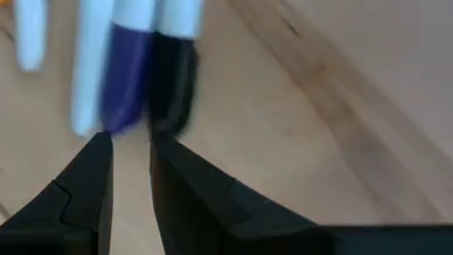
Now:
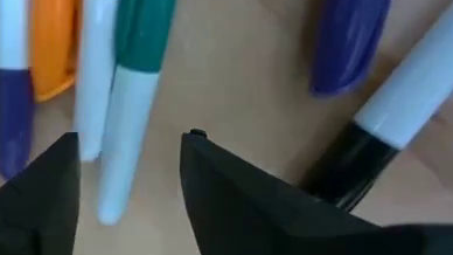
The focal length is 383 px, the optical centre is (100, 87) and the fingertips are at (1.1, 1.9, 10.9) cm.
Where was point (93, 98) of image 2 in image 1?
[31, 11]
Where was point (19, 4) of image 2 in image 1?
out of view
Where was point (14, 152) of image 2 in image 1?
out of view
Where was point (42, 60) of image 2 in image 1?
out of view
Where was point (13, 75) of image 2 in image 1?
out of view
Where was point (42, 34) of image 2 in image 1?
out of view
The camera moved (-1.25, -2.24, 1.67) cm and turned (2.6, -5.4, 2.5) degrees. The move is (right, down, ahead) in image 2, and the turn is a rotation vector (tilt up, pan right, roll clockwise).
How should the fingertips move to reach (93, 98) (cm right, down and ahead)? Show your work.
In image 1: (31, 11)
Lens distortion: small
With the camera's turn undone = (31, 11) rotated by (-2.6, 5.4, -2.5) degrees = (65, 32)
Parallax in y = 32 − 98 = -66 px
Pixels from centre = 32 − 87 = -55 px
Depth = (focal length × move down − pixels from centre × move ahead) / parallax = (383 × (-2.24) − (-55) × 1.67) / (-66) = (-857.92 − (-91.85)) / (-66) = -766.07 / (-66) = 11.6 cm
Right of the camera = (x − centre x) × depth / focal length = (93 − 100) × 11.6 / 383 = -0.2 cm
Down from the camera = (y − centre y) × depth / focal length = (98 − 87) × 11.6 / 383 = 0.3 cm
From the fingertips = (right, down, depth) − fingertips = (-0.2, 0.3, 11.6) − (1.1, 1.9, 10.9) = (-1.3, -1.6, 0.7) cm
Between the fingers? maybe
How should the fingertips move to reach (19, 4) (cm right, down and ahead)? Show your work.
In image 1: out of view, so can't triangulate
Estimated depth ≈ 11.3 cm
Right of the camera = (x − centre x) × depth / focal length = (19 − 100) × 11.3 / 383 = -2.4 cm
Down from the camera = (y − centre y) × depth / focal length = (4 − 87) × 11.3 / 383 = -2.4 cm
From the fingertips = (right, down, depth) − fingertips = (-2.4, -2.4, 11.3) − (1.1, 1.9, 10.9) = (-3.5, -4.3, 0.4) cm
Between the fingers? no
